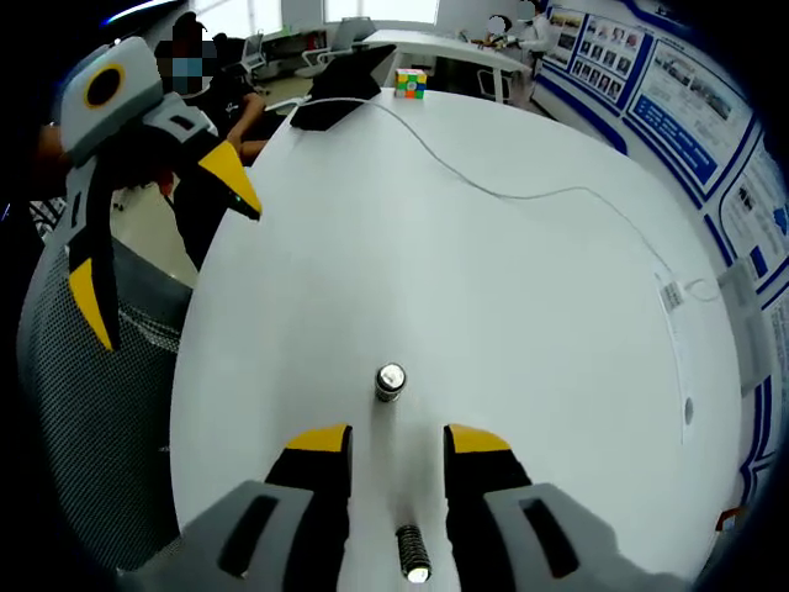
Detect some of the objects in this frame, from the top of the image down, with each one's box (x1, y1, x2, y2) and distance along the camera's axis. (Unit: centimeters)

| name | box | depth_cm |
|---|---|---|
| white desk | [170, 89, 740, 591] | 20.1 |
| metal cylinder | [375, 363, 406, 402] | 11.6 |

